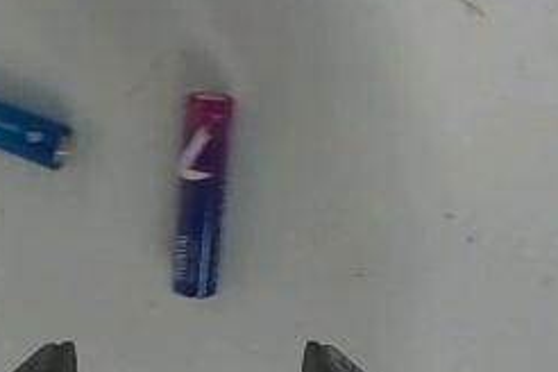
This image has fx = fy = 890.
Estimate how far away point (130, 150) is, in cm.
19.7
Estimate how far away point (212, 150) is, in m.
0.183
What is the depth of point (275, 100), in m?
0.184
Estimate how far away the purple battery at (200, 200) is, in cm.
19.1
